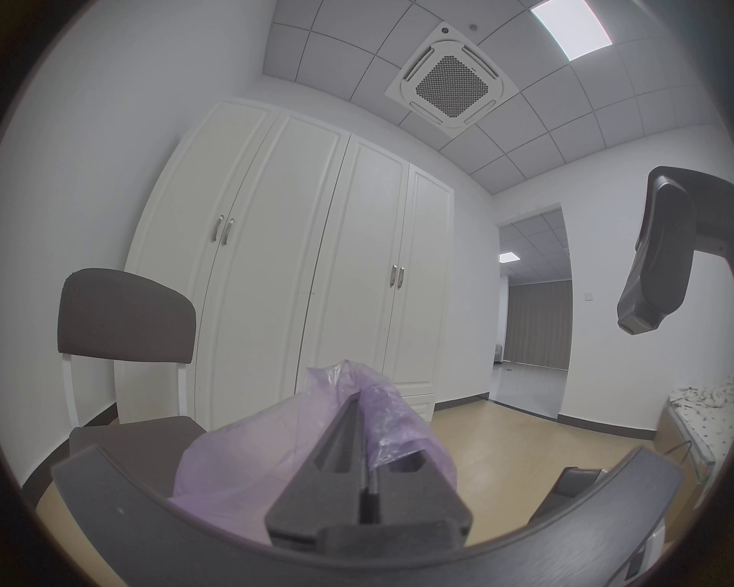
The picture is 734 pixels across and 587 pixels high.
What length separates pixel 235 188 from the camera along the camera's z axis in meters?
0.67

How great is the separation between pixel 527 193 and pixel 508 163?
0.48 m

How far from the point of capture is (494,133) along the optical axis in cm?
152.7

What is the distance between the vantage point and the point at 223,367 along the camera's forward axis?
0.62 metres

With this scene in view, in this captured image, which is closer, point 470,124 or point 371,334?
point 371,334

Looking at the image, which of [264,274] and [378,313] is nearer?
[264,274]

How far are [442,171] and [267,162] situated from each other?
2084 millimetres

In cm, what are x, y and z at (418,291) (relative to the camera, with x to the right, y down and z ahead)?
(27.9, -1.7, 103.9)

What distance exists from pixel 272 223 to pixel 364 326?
593 mm

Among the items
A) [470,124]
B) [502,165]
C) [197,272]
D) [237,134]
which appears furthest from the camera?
[502,165]

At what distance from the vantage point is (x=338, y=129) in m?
0.87

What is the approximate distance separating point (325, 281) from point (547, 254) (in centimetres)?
538.0

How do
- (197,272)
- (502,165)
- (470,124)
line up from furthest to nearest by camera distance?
1. (502,165)
2. (470,124)
3. (197,272)

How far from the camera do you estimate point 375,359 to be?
90.7cm

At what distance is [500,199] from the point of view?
2393 millimetres

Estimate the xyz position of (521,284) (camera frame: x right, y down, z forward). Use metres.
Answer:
(5.077, -0.328, 5.451)

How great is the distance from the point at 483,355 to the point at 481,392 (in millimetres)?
501

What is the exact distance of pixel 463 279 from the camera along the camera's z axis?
2013 mm

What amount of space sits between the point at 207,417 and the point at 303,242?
0.83m

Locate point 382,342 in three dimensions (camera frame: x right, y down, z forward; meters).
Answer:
(0.074, 0.229, 0.925)

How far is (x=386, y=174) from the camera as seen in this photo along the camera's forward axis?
99.6cm

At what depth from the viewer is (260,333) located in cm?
69.7

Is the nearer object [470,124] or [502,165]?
[470,124]
